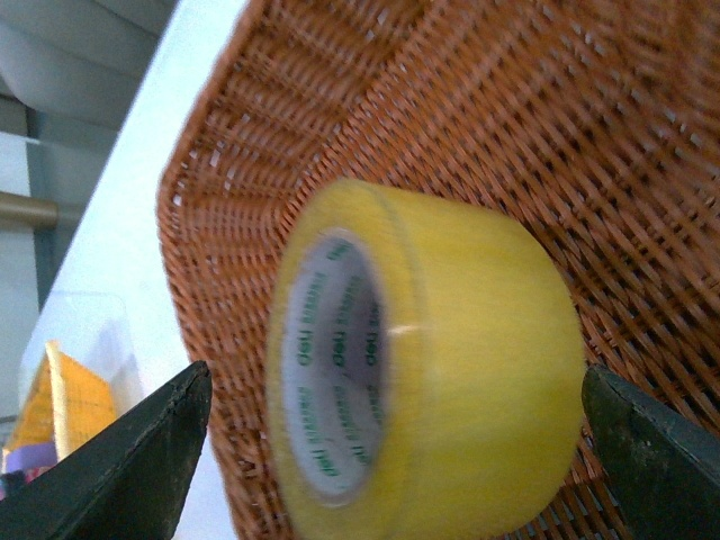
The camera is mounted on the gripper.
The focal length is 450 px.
What's the planar correction from the current tool axis to the tape? Use a full sentence. Answer: To face the tape head-on, the hand should translate 0.6 cm to the right and 0.7 cm up.
